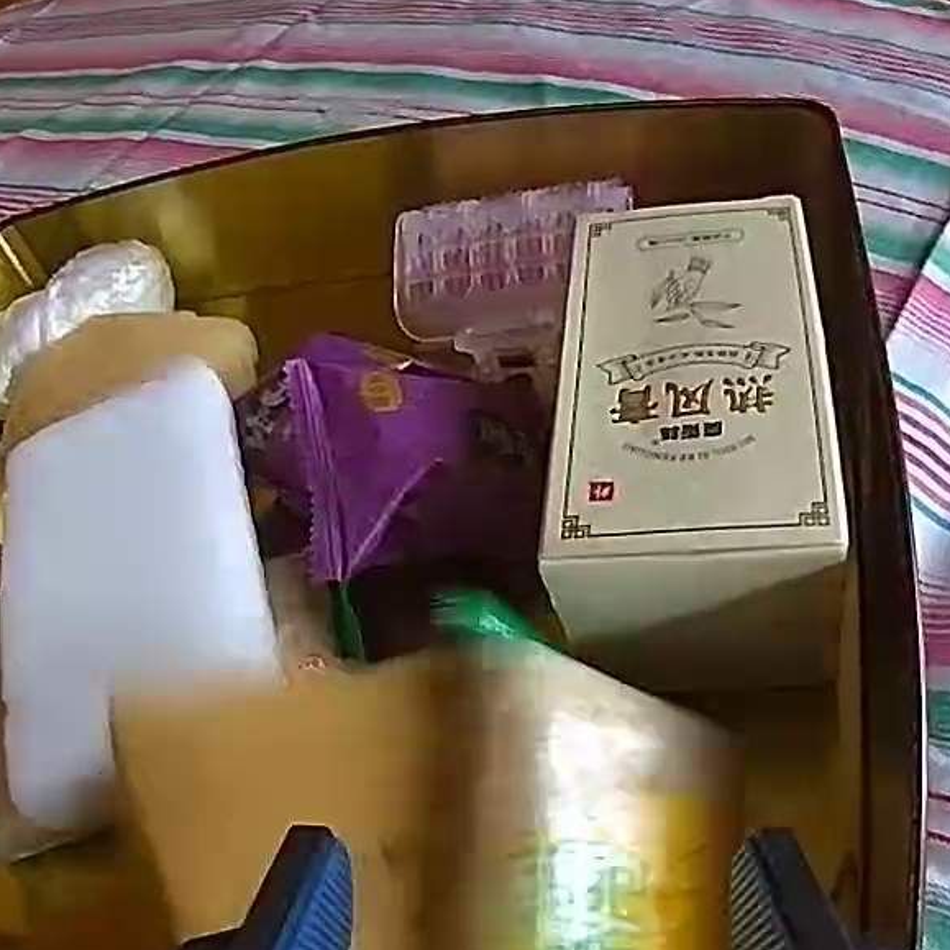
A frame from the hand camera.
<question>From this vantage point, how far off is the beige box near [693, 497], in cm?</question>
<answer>The camera is 17 centimetres from the beige box near [693, 497].</answer>
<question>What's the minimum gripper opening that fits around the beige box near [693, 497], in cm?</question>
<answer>About 5 centimetres across.</answer>
